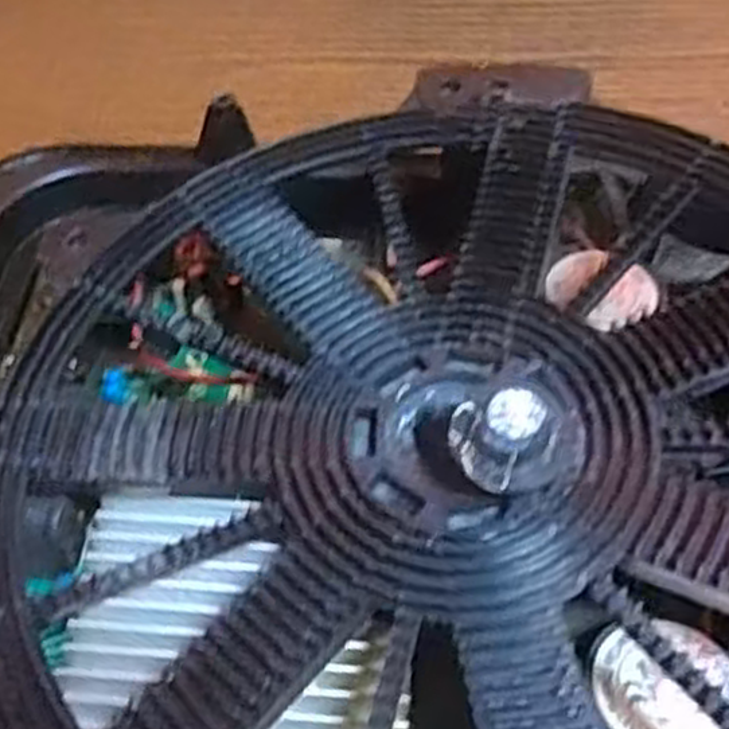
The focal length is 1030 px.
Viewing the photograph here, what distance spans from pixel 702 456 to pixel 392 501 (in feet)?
0.23

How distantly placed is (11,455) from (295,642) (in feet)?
0.29

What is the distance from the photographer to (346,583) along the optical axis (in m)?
0.23

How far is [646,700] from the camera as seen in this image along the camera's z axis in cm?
23.5

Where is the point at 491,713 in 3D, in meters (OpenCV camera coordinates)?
(0.025, 0.070, 0.207)

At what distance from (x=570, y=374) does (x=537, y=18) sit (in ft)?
0.81

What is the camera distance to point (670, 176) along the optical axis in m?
0.29

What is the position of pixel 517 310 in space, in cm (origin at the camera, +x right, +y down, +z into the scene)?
(3.9, -1.4, 26.6)

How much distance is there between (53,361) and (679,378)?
0.525ft

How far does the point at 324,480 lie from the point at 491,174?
108mm

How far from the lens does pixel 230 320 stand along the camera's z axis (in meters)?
0.34

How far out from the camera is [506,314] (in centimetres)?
26.6

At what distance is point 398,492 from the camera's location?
24.0cm

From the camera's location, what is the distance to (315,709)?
230 millimetres

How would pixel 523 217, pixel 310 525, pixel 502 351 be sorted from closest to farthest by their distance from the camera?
pixel 310 525, pixel 502 351, pixel 523 217

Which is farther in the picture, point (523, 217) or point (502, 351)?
point (523, 217)

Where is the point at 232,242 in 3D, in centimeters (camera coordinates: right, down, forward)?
(-3.8, -3.4, 29.0)

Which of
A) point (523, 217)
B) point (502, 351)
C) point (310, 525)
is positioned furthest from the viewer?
point (523, 217)

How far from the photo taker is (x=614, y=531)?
0.23 metres

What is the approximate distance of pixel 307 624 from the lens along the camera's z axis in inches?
8.68

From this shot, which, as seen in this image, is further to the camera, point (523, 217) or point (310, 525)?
point (523, 217)

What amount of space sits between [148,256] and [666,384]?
0.14 meters
